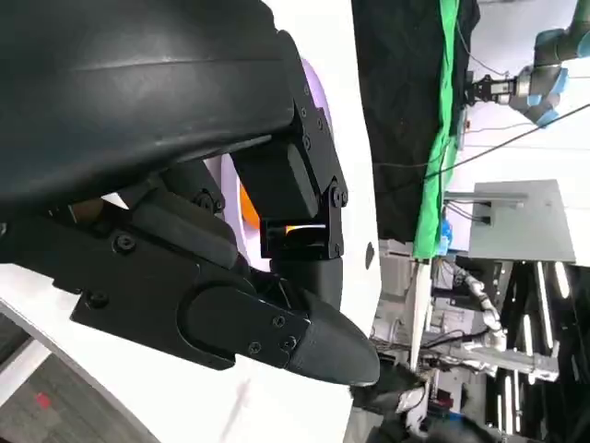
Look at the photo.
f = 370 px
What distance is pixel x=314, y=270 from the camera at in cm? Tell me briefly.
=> Pixel x=314, y=270 sits 11.2 centimetres from the camera.
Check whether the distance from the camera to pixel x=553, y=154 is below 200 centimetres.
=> Yes.
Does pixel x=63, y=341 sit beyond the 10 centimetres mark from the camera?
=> Yes.
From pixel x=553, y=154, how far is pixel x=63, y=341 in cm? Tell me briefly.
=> The estimated distance from pixel x=63, y=341 to pixel x=553, y=154 is 169.7 centimetres.
